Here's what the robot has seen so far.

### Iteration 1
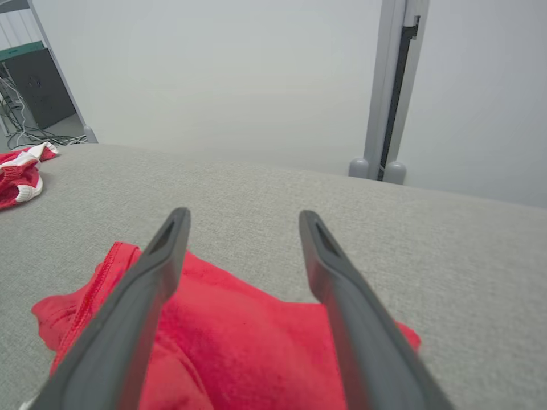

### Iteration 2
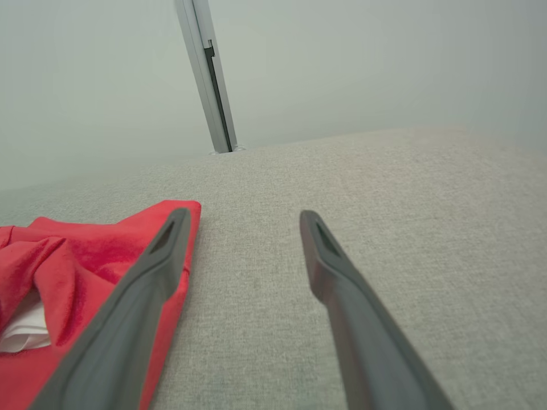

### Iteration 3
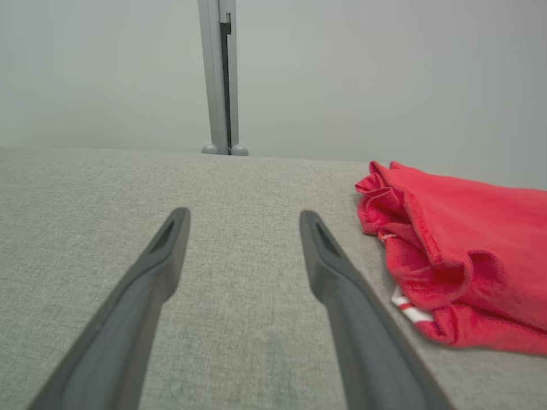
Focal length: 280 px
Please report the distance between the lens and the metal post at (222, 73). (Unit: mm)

555 millimeters

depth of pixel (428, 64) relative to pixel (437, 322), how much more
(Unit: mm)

357 millimeters

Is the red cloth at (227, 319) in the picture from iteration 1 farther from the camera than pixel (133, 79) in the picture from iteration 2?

No

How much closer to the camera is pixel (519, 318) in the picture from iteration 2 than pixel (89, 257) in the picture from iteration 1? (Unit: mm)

72 millimeters

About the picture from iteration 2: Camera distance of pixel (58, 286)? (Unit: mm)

156 millimeters

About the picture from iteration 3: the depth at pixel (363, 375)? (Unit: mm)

61 millimeters

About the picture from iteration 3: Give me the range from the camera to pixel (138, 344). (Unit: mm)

60 millimeters

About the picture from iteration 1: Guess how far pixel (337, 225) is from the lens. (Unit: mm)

266 millimeters

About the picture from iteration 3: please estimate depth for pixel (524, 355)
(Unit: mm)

158 millimeters

